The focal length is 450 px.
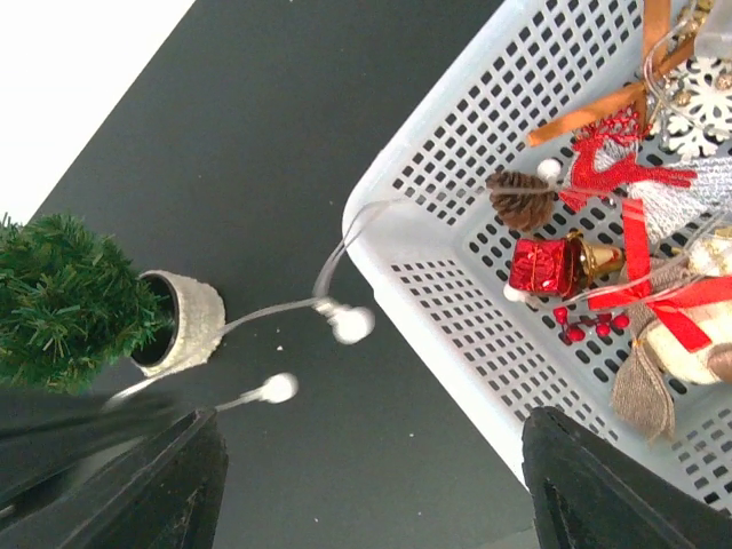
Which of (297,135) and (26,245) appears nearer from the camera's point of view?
(26,245)

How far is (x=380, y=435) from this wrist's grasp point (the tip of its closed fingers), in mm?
306

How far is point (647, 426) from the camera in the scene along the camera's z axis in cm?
26.6

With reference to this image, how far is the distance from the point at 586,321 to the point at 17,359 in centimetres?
39.0

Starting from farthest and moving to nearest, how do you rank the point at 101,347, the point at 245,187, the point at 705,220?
the point at 245,187 → the point at 101,347 → the point at 705,220

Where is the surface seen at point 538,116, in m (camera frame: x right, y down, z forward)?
(0.122, -0.111, 0.308)

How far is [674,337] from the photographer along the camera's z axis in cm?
25.8

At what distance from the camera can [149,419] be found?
0.179 meters

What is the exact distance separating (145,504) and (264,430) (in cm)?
41.2

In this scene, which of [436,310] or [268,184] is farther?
[268,184]

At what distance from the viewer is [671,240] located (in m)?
0.281

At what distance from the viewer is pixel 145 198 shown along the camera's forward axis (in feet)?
1.981

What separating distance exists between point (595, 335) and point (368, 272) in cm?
15.9

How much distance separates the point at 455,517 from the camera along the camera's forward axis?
342 mm

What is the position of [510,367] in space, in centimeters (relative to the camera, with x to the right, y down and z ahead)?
(9.1, 5.6, 27.2)

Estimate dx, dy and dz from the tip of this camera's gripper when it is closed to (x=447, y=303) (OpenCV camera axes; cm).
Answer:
(5.3, -1.5, 19.5)

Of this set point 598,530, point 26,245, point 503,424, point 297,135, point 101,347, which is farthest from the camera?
point 297,135

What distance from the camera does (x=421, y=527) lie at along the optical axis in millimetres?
356

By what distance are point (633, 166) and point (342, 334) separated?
257 mm

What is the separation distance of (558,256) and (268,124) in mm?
347

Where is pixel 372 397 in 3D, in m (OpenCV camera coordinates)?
(0.009, 0.106, 0.391)

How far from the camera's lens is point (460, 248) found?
353mm

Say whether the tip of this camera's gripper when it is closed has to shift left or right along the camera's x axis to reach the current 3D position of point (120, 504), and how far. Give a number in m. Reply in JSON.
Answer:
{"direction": "left", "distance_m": 0.034}

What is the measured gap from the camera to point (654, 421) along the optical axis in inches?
10.32

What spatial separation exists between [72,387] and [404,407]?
259mm

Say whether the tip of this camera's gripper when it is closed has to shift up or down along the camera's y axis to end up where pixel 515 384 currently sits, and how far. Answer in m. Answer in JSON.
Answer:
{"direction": "down", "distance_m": 0.030}

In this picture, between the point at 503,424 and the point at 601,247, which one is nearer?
the point at 503,424
